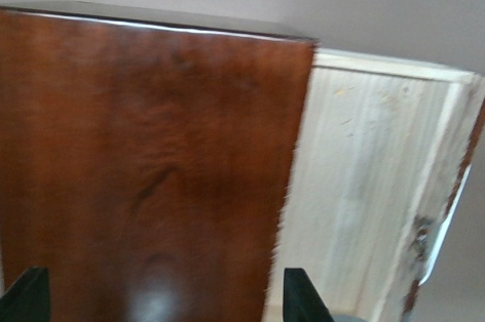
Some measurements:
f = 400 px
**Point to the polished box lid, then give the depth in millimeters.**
(138, 190), 344 millimetres

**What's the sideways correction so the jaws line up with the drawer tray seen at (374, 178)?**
Right 208 millimetres.

